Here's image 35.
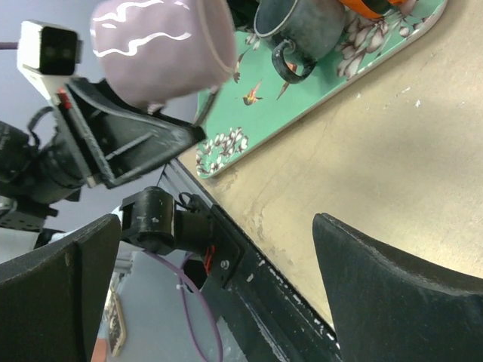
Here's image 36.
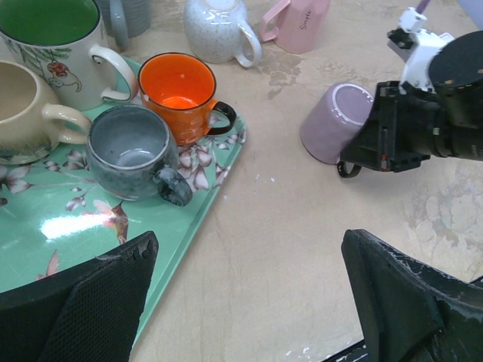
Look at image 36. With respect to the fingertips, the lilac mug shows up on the right side of the frame.
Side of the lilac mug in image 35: left.
